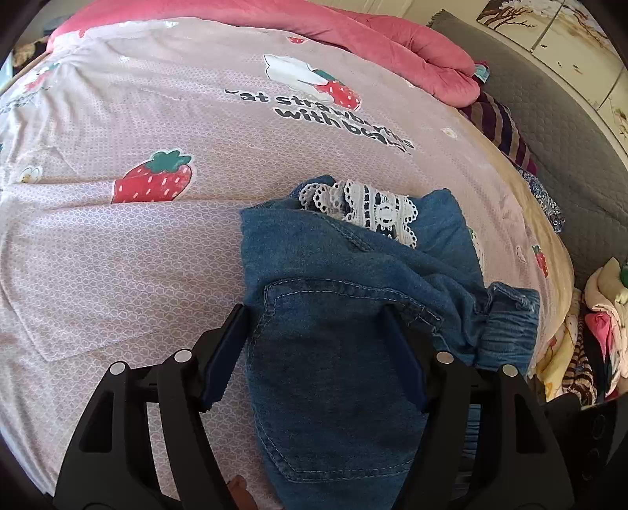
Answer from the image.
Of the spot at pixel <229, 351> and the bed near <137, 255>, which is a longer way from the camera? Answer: the bed near <137, 255>
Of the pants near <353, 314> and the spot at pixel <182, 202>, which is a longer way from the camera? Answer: the spot at pixel <182, 202>
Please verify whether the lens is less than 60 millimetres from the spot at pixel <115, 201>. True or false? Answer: false
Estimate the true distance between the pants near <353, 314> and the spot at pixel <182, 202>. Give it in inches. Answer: 4.9 inches
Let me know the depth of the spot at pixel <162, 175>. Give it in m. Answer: 0.142 metres
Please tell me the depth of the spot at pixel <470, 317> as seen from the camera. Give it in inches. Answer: 4.2 inches
